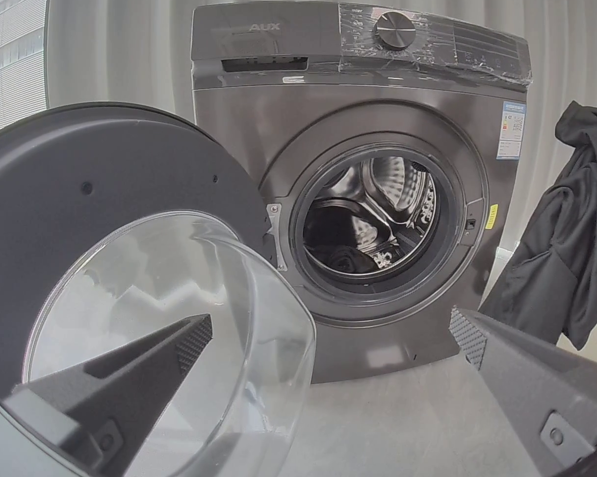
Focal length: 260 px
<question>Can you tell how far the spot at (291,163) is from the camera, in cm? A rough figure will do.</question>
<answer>Approximately 37 centimeters.</answer>
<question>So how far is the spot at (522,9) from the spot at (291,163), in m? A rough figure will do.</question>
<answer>Approximately 1.11 meters.</answer>
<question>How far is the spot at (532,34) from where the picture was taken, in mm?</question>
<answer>Close to 541 millimeters.</answer>
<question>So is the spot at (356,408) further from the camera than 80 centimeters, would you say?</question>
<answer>no</answer>
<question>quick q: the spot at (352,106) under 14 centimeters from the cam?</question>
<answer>no</answer>
